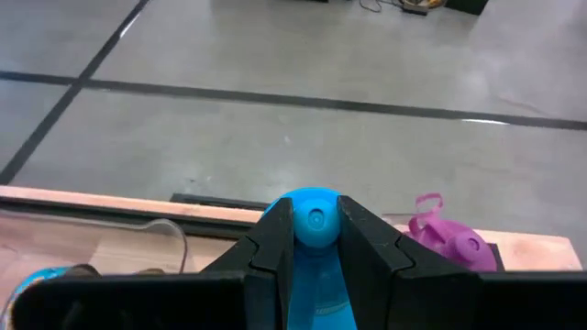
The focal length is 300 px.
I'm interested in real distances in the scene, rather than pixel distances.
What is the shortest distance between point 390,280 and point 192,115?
1681mm

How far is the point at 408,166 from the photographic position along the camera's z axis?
1483mm

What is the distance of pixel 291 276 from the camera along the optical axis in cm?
8.5

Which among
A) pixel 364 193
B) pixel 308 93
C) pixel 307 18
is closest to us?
pixel 364 193

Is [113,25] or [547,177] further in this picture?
[113,25]

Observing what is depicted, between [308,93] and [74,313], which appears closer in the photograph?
[74,313]

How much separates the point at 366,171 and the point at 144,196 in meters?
1.034

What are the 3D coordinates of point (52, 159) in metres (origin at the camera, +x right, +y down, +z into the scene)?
(-1.157, -0.013, 1.428)

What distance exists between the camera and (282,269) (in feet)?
0.213

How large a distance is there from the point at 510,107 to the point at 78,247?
2.130m

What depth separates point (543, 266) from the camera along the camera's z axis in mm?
357

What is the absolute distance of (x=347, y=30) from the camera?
2151 millimetres

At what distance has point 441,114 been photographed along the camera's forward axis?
1.698 metres

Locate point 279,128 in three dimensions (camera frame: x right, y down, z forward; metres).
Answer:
(-0.068, -0.180, 1.593)

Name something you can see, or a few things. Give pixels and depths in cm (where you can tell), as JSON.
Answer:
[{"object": "blue bottle", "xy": [315, 220], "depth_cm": 9.9}, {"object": "pink bottle", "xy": [451, 237]}]

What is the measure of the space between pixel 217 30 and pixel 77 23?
3.280ft

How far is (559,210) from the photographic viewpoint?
1.371 m

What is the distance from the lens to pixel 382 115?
167.8 cm
